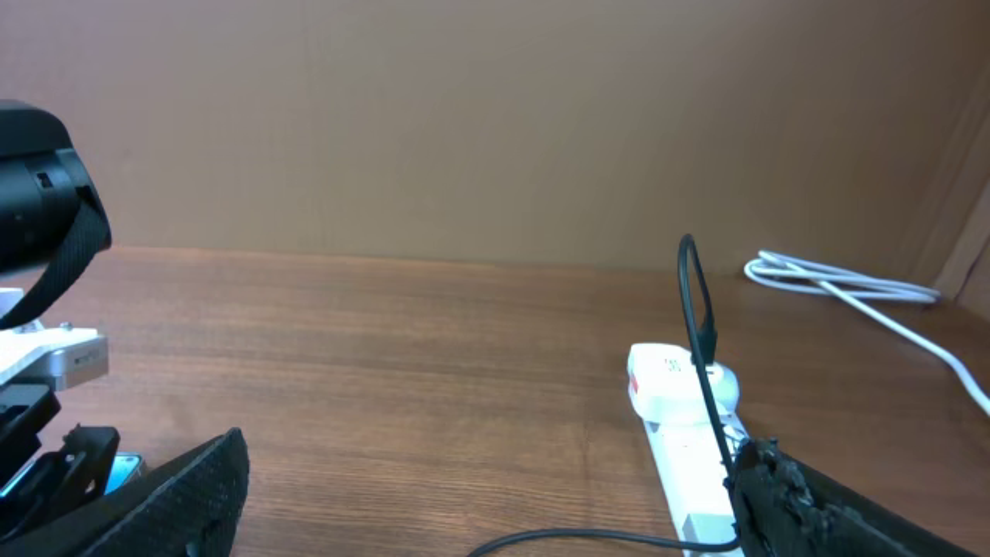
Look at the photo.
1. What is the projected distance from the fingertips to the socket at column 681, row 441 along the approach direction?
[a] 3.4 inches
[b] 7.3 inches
[b] 7.3 inches
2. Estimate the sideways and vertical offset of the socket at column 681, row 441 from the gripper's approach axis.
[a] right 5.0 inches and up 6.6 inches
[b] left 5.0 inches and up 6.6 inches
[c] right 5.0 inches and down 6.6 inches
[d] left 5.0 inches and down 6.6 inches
[c] right 5.0 inches and down 6.6 inches
